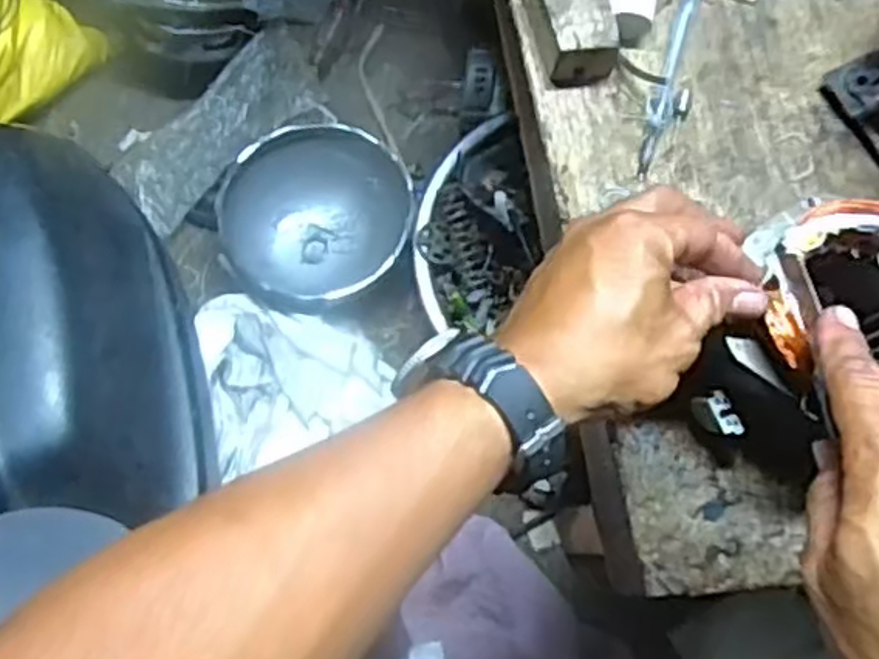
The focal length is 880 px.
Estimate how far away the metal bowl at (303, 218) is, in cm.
82.7
